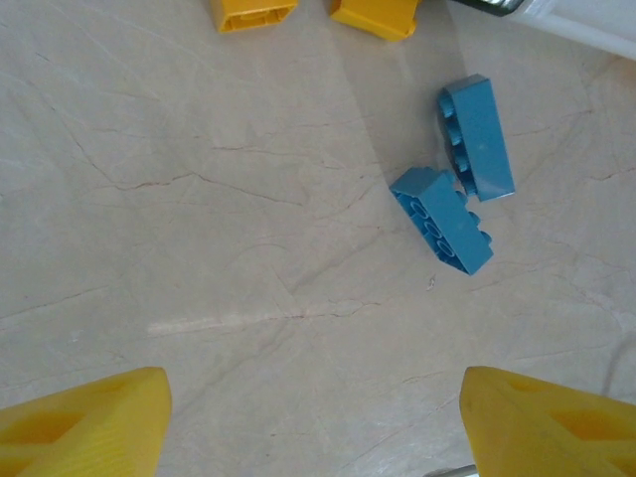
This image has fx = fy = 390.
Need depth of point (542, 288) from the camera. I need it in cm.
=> 29.1 cm
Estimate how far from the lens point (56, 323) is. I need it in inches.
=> 7.5 in
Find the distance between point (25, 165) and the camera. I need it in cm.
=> 17.1 cm
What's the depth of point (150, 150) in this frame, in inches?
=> 7.3 in
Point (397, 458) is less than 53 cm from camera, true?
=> yes
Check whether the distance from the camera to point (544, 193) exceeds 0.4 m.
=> no
